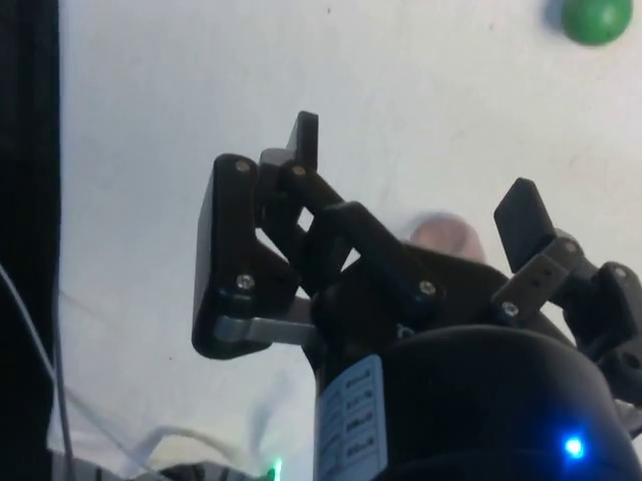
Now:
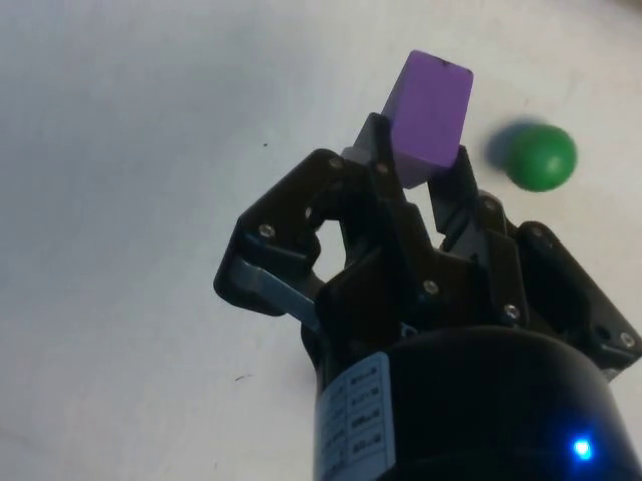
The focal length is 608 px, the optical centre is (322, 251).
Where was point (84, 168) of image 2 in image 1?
[163, 34]
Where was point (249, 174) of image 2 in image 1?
[311, 35]
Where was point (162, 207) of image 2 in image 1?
[232, 72]
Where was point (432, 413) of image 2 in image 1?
on the gripper
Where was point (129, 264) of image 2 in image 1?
[206, 131]
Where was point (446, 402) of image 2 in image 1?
on the gripper
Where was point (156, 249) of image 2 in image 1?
[229, 115]
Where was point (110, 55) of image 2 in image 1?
out of view
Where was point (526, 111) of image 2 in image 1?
out of view
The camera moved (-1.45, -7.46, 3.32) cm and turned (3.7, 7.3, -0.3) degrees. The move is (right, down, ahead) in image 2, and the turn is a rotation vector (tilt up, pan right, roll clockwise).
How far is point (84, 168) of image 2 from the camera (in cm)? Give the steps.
Same point in image 1: (163, 34)
Lens distortion: small
Without the rotation = (163, 34) rotated by (-3.7, -7.3, 0.3) degrees = (82, 68)
Parallax in y = 68 - 168 = -100 px
Pixels from centre = 68 - 251 = -183 px
Depth = (focal length * move down - pixels from centre * move ahead) / parallax = (608 * (-7.46) - (-183) * 3.32) / (-100) = (-4535.68 - (-607.56)) / (-100) = -3928.12 / (-100) = 39.3 cm
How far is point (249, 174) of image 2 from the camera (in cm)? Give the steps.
Same point in image 1: (311, 35)
Lens distortion: small
Without the rotation = (311, 35) rotated by (-3.7, -7.3, 0.3) degrees = (235, 76)
Parallax in y = 76 - 174 = -98 px
Pixels from centre = 76 - 251 = -175 px
Depth = (focal length * move down - pixels from centre * move ahead) / parallax = (608 * (-7.46) - (-175) * 3.32) / (-98) = (-4535.68 - (-581)) / (-98) = -3954.68 / (-98) = 40.4 cm
